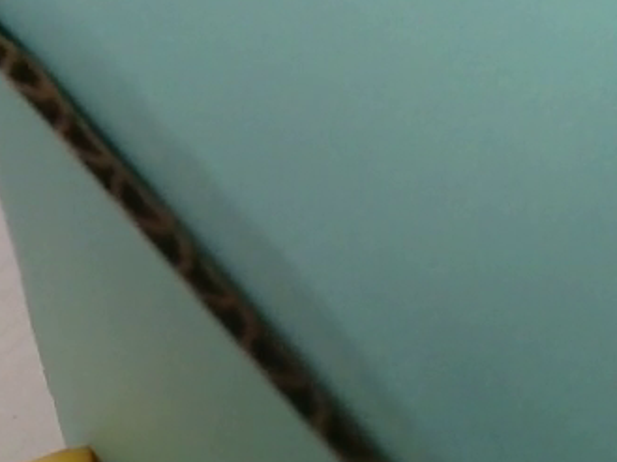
In camera coordinates, point <0, 453> has a depth of 0.121 m.
Along the optical axis, point <0, 310> is offset behind point <421, 453> by 0.086 m.
A string stretched from point <261, 290> to point <421, 453> would measure 0.014 m.
